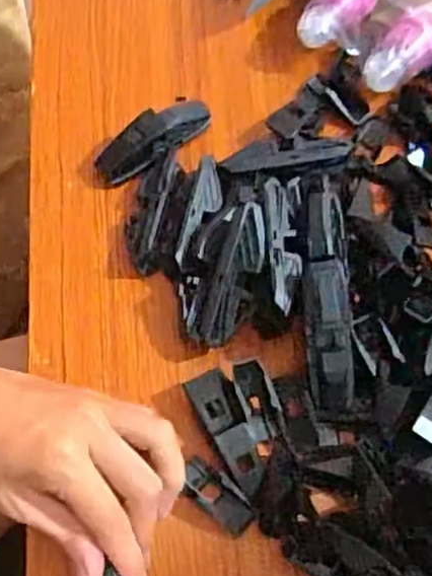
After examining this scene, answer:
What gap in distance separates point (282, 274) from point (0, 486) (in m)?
0.17

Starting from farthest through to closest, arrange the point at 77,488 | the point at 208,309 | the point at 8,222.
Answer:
the point at 8,222
the point at 208,309
the point at 77,488

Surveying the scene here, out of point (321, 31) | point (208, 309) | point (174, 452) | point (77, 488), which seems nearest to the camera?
point (77, 488)

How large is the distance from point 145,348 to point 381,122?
7.62 inches

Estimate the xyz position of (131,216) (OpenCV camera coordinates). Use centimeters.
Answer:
(-4.8, -3.9, 38.6)

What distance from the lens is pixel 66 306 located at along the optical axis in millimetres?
371

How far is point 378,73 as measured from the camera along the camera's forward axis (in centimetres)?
40.8

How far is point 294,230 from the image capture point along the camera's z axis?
0.36m

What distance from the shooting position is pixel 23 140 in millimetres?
775

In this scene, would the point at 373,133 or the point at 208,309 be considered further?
the point at 373,133

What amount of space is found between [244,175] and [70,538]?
0.21 meters

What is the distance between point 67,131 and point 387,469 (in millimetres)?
259

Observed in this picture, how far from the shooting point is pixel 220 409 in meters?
0.34

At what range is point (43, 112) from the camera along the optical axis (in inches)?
16.76

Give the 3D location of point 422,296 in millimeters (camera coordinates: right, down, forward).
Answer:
(104, 5, 367)

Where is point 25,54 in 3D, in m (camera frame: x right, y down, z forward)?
(-0.201, -0.244, 0.731)

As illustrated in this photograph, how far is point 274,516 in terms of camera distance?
1.053ft

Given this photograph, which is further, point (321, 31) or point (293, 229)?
point (321, 31)

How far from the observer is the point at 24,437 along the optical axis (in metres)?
0.28

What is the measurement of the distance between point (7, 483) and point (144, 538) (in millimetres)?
66

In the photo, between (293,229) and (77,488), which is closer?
(77,488)

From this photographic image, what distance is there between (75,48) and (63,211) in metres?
0.13

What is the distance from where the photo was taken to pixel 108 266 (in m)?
0.38
